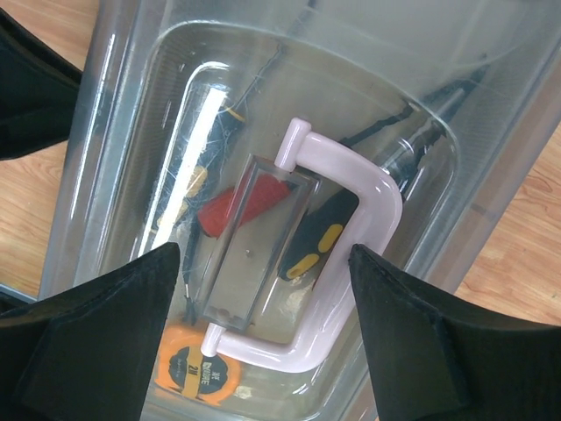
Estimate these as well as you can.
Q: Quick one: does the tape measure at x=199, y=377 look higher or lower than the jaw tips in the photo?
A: lower
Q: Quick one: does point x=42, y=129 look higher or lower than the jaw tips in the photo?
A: higher
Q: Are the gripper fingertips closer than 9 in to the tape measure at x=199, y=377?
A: yep
